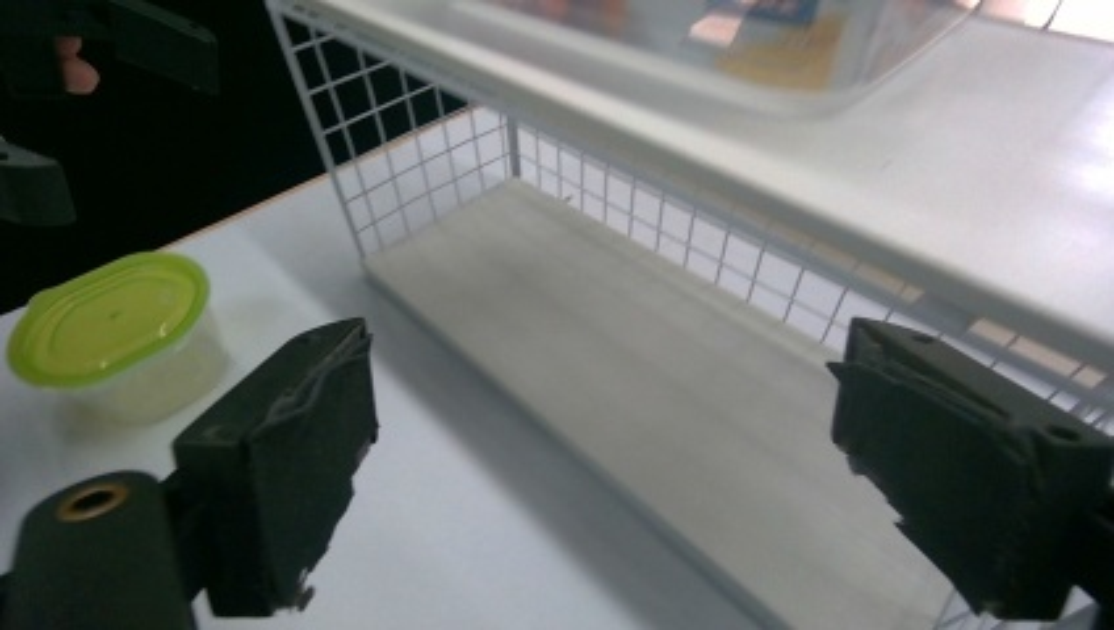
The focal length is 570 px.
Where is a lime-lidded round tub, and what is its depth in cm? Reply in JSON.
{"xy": [114, 345], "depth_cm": 31.3}
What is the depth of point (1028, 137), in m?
0.149
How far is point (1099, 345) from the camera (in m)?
0.100
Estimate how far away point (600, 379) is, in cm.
33.1
